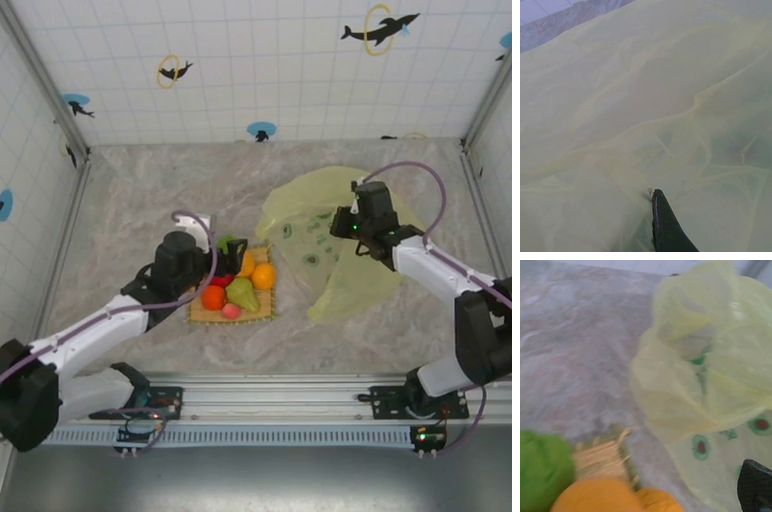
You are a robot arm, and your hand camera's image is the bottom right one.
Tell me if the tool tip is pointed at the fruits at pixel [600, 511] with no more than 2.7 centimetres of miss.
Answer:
No
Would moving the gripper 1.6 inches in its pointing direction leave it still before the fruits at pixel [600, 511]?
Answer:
No
